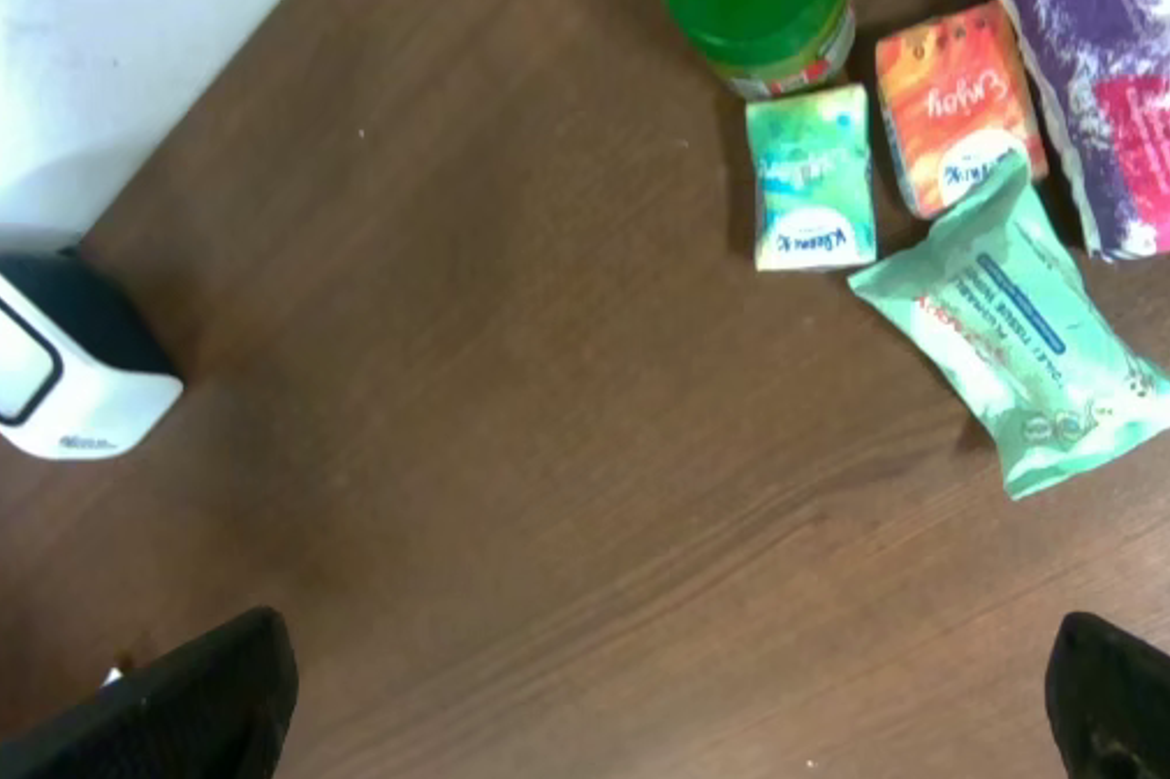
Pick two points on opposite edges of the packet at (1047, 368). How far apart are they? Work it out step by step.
Physical span: about 11.8 cm
Edges: (936, 222), (1115, 456)
Span in the image = sqrt((1115 - 936)^2 + (456 - 222)^2) = 295 px
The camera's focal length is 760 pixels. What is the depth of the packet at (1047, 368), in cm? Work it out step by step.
Distance = focal length * physical span / span in the image = 760 * 11.8 / 295 = 30.4 cm
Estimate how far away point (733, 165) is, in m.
0.366
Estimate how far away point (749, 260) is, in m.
0.366
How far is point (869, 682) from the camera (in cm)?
36.1
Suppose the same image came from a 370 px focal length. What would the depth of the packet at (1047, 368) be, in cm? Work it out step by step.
Distance = focal length * physical span / span in the image = 370 * 11.8 / 295 = 14.8 cm
